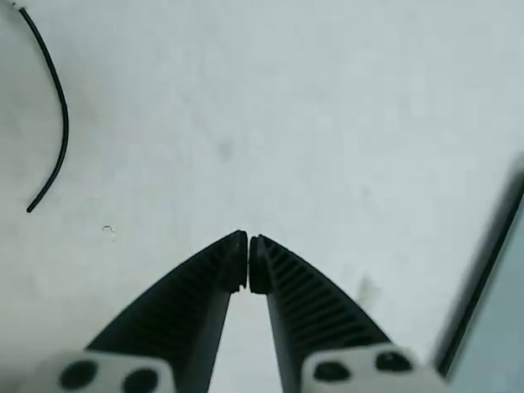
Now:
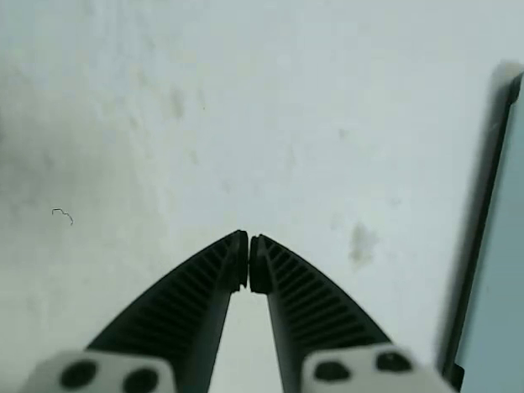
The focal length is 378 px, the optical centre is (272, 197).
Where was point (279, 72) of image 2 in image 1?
[319, 132]
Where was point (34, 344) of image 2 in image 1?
[68, 338]
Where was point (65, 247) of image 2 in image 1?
[107, 259]
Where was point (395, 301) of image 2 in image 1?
hidden
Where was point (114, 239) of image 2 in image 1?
[150, 258]
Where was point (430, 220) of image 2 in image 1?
[431, 281]
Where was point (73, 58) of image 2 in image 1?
[140, 96]
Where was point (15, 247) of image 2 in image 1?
[65, 253]
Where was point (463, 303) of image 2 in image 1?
[447, 358]
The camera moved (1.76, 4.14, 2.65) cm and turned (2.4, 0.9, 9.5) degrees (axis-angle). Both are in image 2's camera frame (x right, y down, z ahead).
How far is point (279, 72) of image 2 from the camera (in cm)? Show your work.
Match in image 1: (319, 132)
Lens distortion: small
With the camera's turn undone = (319, 132) rotated by (-2.4, -0.9, -9.5) degrees = (303, 142)
Shift in y = 142 - 72 = 70 px
Pixels from centre = 142 - 197 = -55 px
Depth = (focal length × move down - pixels from centre × move ahead) / shift = (378 × 4.14 - (-55) × 2.65) / 70 = (1564.92 - (-145.75)) / 70 = 1710.67 / 70 = 24.4 cm
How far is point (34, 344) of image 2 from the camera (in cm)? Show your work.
Match in image 1: (68, 338)
Lens distortion: small
With the camera's turn undone = (68, 338) rotated by (-2.4, -0.9, -9.5) degrees = (85, 391)
Shift in x = 85 - 34 = 51 px
Pixels from centre = 85 - 272 = -187 px
Depth = (focal length × move right - pixels from centre × move ahead) / shift = (378 × 1.76 - (-187) × 2.65) / 51 = (665.28 - (-495.55)) / 51 = 1160.83 / 51 = 22.8 cm
